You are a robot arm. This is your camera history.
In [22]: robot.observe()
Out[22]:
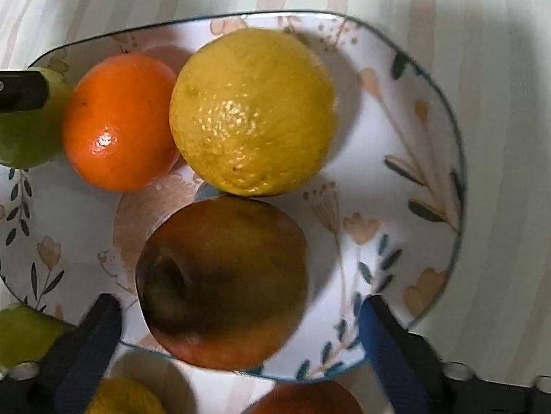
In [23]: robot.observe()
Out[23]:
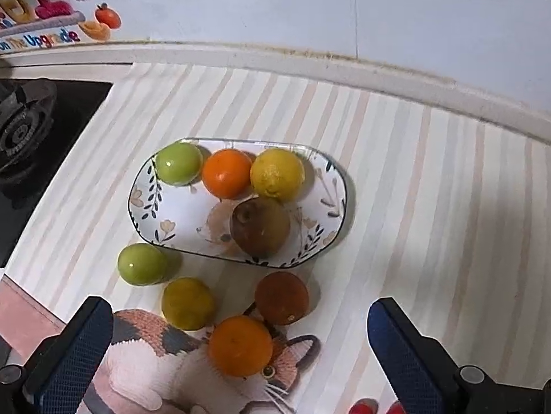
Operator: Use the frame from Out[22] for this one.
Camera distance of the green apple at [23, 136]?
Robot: 15.5 centimetres
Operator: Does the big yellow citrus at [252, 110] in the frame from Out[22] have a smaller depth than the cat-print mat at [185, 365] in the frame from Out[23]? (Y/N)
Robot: Y
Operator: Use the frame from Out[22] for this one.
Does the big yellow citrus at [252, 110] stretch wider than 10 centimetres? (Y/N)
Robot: N
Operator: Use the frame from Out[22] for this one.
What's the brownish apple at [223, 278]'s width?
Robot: 5.8 centimetres
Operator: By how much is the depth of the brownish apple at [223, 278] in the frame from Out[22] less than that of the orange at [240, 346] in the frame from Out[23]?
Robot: 21.9 centimetres
